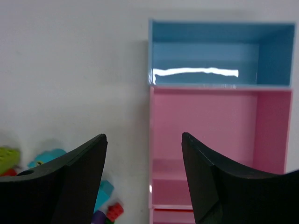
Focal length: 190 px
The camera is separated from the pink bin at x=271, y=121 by 25 centimetres.
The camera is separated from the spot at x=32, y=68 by 28 centimetres.
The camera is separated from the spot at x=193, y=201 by 11 centimetres.
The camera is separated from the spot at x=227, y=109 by 29 centimetres.
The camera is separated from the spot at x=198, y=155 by 9 centimetres.
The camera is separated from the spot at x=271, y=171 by 25 centimetres.
